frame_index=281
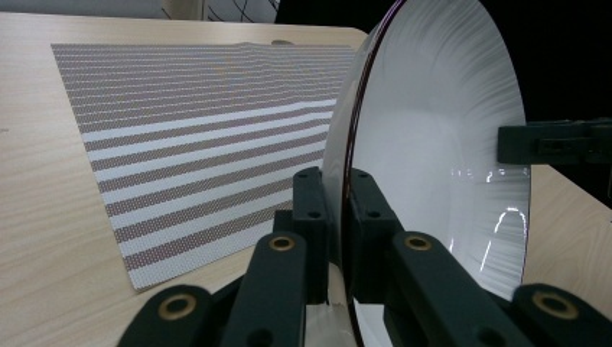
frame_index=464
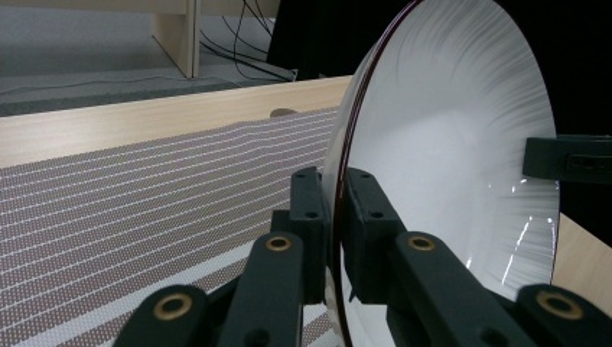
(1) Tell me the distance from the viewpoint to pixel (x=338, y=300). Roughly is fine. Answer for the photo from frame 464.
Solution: Roughly 9 centimeters
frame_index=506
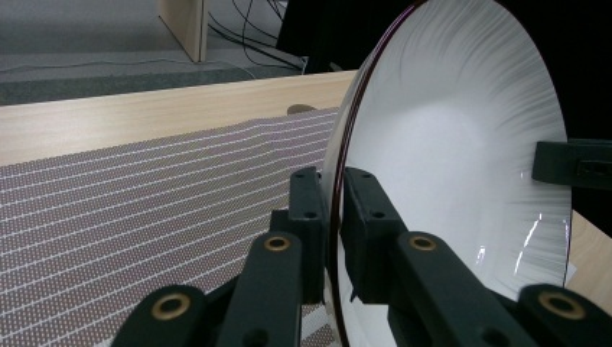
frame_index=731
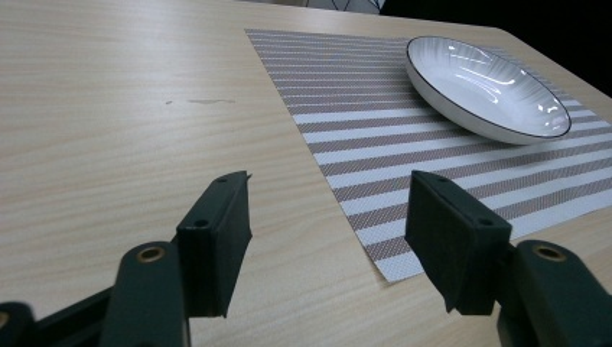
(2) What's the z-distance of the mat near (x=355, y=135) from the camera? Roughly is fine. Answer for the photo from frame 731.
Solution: Roughly 27 centimeters
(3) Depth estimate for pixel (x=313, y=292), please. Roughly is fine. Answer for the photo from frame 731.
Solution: Roughly 17 centimeters
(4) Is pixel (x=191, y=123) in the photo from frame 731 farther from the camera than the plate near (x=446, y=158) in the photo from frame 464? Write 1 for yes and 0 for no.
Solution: 1
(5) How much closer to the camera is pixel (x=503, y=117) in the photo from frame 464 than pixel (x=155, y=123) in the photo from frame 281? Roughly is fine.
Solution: 11 centimeters
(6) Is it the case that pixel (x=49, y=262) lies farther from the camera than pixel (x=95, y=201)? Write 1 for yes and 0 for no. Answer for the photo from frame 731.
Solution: 0
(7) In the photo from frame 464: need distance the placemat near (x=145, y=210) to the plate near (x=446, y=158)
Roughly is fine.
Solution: Roughly 23 centimeters
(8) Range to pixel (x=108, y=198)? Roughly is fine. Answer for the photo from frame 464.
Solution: Roughly 26 centimeters
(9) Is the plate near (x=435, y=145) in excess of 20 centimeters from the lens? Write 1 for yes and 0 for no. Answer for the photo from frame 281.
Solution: 0
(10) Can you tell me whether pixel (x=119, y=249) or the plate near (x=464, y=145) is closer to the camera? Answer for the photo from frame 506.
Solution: The plate near (x=464, y=145)
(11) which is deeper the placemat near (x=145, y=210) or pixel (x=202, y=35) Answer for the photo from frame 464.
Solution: Pixel (x=202, y=35)
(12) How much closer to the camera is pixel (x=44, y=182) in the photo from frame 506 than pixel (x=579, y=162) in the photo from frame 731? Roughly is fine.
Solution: 10 centimeters
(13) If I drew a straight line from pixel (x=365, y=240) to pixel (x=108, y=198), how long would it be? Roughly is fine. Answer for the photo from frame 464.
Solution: Roughly 26 centimeters
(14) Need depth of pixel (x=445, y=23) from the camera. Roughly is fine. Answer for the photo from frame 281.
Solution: Roughly 13 centimeters
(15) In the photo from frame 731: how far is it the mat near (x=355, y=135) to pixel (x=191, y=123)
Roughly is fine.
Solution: Roughly 13 centimeters
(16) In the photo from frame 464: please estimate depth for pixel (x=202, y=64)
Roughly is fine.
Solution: Roughly 184 centimeters
